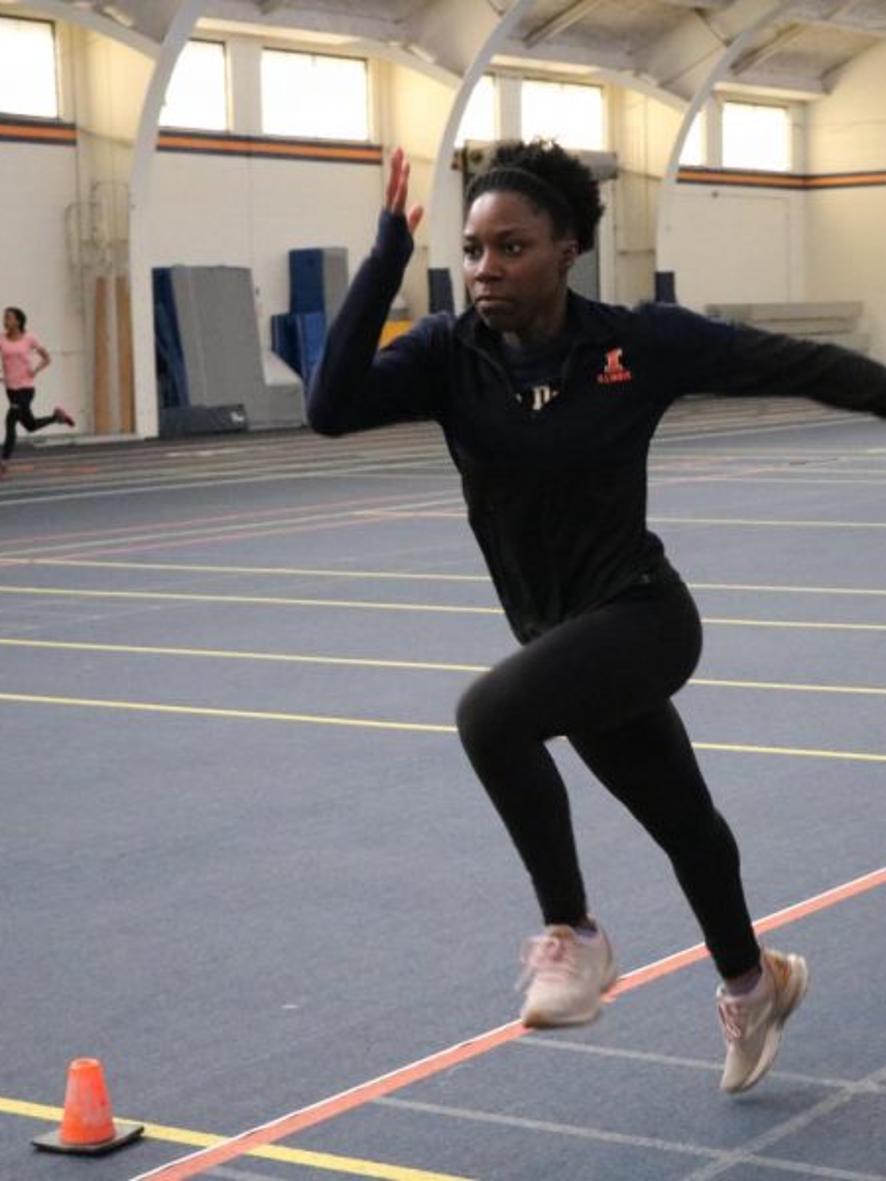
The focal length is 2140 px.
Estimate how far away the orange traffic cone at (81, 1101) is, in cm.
389.8
